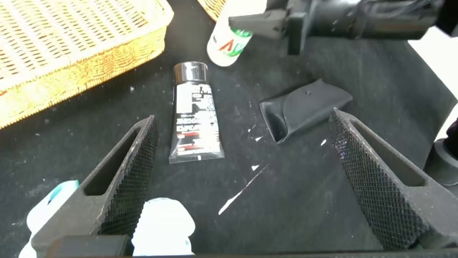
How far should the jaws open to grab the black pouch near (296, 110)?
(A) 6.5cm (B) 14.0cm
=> (A)
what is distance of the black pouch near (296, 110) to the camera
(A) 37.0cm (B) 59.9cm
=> (A)
